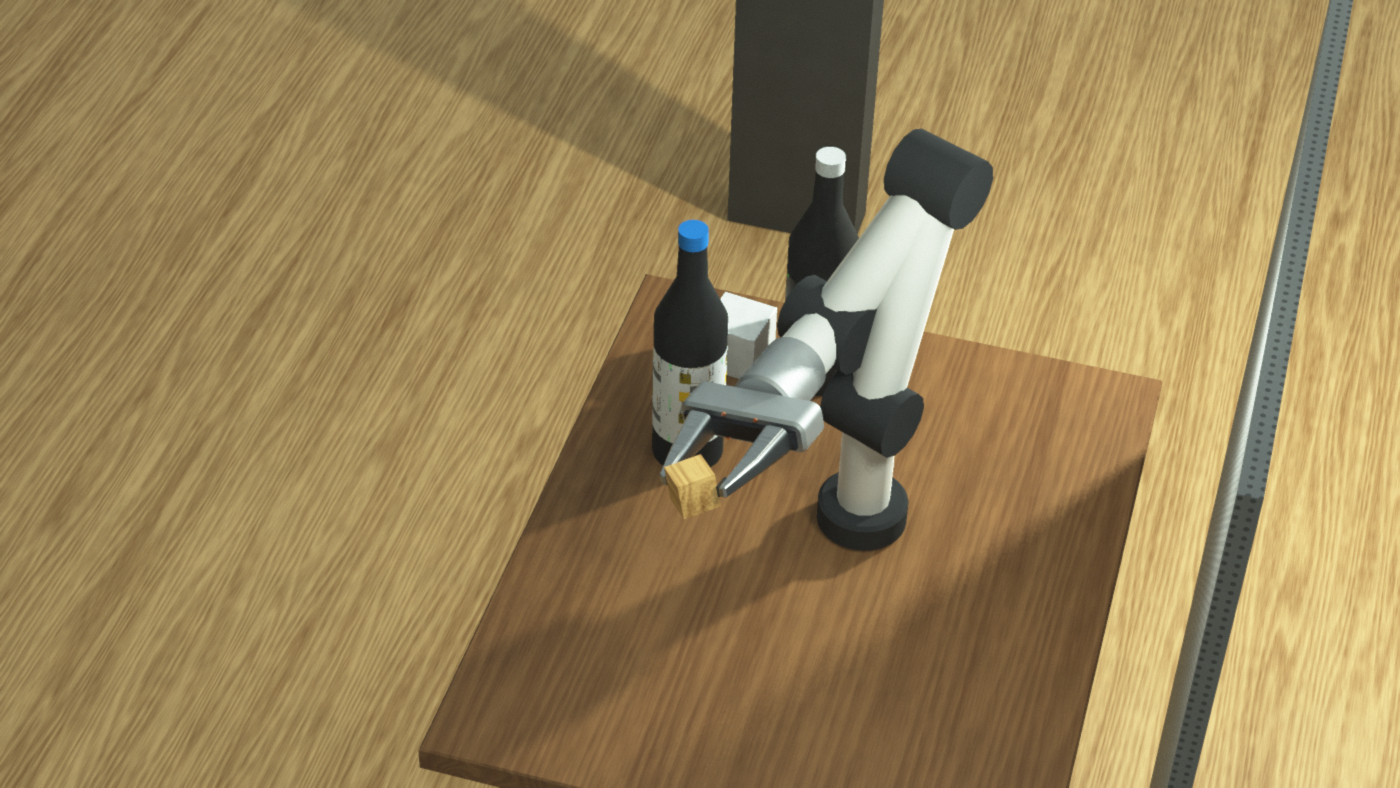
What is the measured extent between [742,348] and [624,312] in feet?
4.596

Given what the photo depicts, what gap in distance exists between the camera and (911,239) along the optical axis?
2406 millimetres

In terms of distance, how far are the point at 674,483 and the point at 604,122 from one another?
2.319 m

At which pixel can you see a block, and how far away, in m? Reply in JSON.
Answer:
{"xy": [692, 486], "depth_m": 2.273}

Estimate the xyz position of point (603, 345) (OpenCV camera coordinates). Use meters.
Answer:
(-0.155, -0.078, 4.084)

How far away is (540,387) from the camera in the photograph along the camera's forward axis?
157.79 inches

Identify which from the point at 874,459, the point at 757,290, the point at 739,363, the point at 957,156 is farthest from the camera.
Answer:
the point at 757,290

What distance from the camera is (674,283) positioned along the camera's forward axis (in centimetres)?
254.7

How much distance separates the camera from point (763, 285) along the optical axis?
13.786ft

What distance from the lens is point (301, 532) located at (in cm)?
376.4

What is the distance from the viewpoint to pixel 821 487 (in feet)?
8.605

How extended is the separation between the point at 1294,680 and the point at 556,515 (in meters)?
1.413

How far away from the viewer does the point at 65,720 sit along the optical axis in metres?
3.493

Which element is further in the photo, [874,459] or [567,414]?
[567,414]

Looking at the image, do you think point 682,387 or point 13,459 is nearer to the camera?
point 682,387

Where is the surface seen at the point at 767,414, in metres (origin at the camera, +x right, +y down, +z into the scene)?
(0.062, 0.019, 2.341)

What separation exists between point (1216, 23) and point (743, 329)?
7.622 feet

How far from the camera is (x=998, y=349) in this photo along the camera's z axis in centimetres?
283.5
